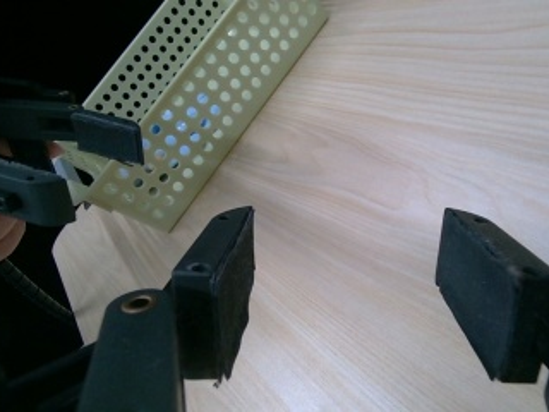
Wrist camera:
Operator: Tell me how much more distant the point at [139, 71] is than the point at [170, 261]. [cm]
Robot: 13.9 centimetres.
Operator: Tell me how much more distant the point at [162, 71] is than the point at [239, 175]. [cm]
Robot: 15.6 centimetres.
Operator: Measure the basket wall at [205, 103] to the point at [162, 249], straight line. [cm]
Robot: 14.0 centimetres.
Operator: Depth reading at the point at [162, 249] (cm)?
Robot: 35.9 centimetres.
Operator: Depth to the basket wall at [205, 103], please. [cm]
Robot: 33.0 centimetres.
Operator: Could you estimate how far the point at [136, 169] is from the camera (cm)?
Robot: 31.7 centimetres.
